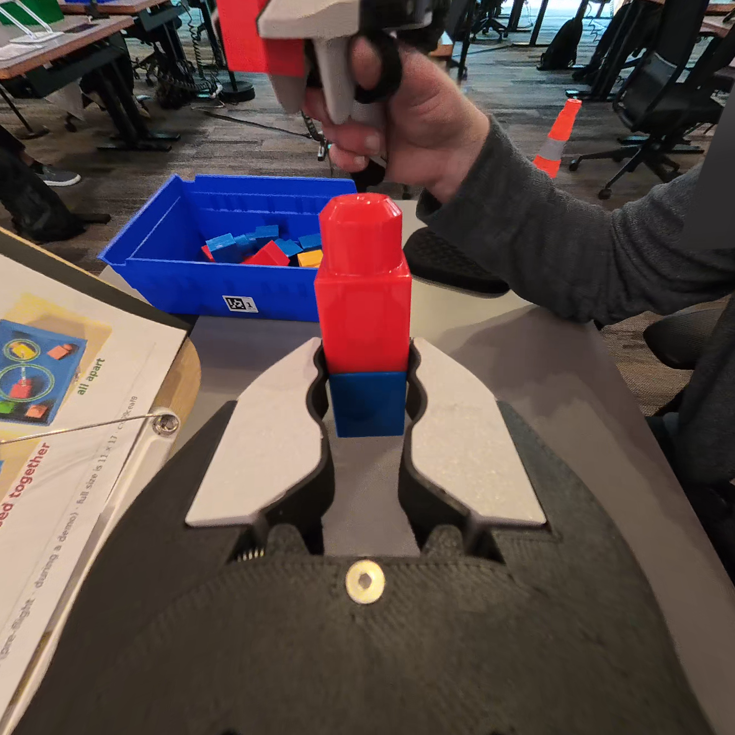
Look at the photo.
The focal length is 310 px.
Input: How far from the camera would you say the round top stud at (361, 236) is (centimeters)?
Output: 9.1 cm
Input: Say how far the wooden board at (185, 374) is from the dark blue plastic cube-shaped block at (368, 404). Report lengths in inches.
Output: 5.4 in
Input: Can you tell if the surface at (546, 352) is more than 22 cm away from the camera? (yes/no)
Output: Yes
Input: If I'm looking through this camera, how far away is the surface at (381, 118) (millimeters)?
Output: 241 mm
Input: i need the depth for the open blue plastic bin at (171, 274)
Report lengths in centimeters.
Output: 37.3 cm
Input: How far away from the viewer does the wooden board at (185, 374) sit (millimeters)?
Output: 198 mm
